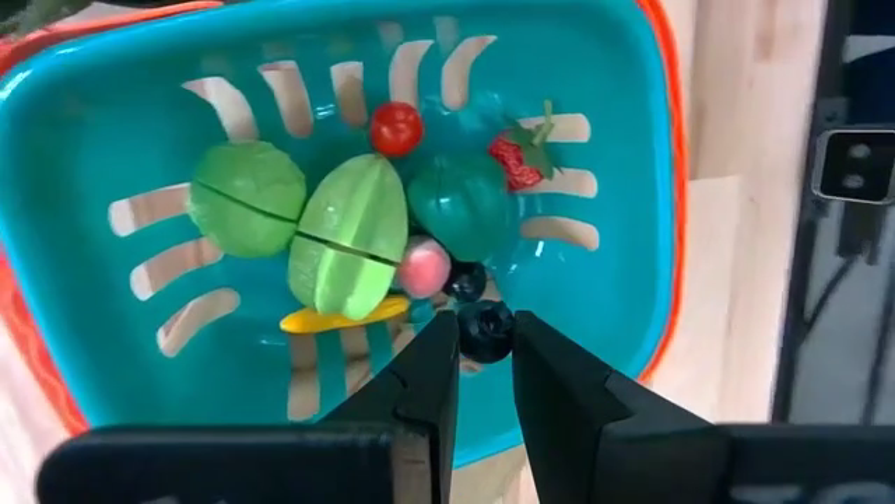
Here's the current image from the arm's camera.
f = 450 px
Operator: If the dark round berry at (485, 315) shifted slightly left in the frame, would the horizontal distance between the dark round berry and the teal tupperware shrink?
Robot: yes
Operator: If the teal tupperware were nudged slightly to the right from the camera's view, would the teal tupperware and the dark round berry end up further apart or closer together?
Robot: closer together
